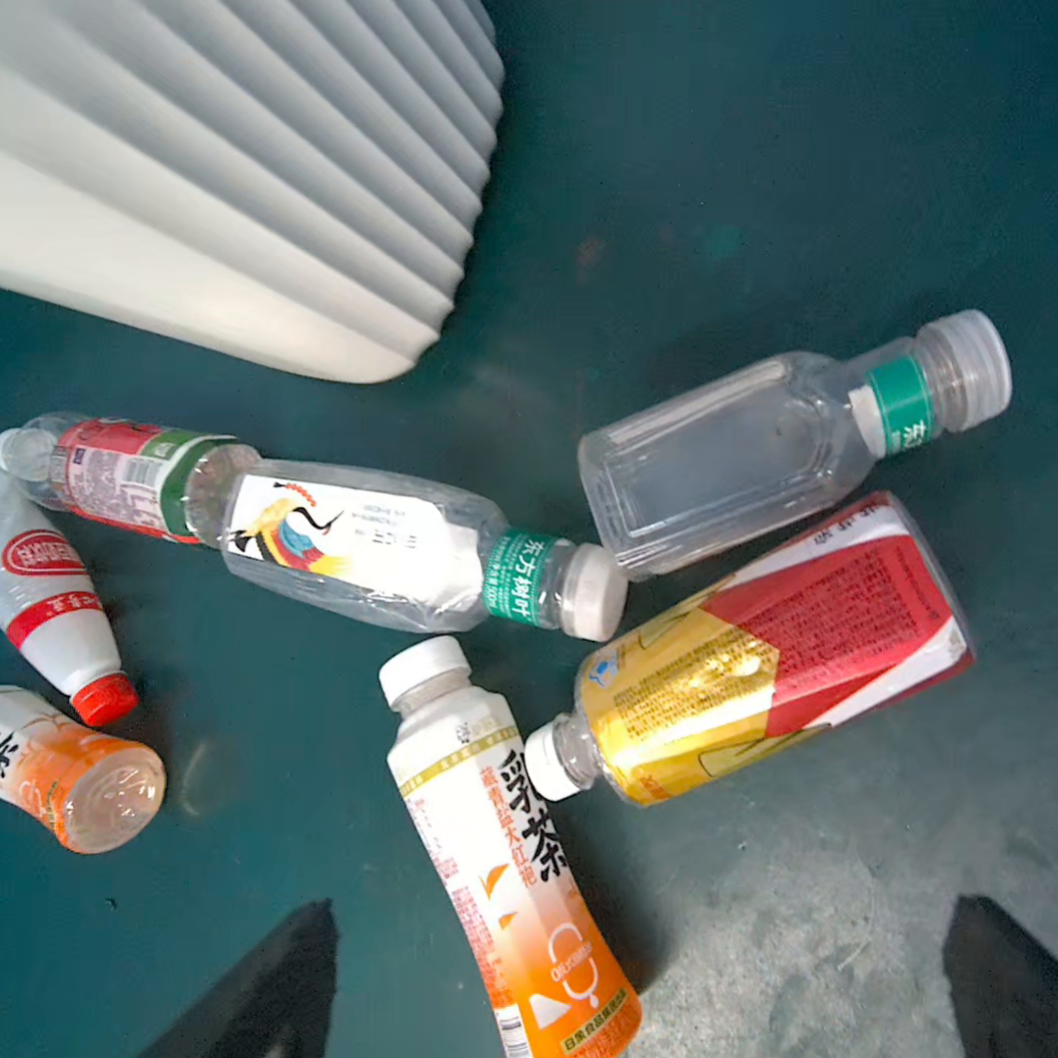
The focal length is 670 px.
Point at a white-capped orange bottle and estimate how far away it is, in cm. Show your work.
Pixel: (568, 1011)
Edges: (444, 888), (560, 844)
Size in pixels = √((560 - 444)² + (888 - 844)²) = 124 px
True size ≈ 5.2 cm
Distance from the camera = focal length × true size / size in pixels = 670 × 5.2 / 124 = 28.1 cm
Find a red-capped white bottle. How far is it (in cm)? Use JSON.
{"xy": [27, 578], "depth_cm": 41.9}
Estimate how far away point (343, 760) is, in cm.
38.2
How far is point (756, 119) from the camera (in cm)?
31.5
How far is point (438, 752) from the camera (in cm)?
29.6
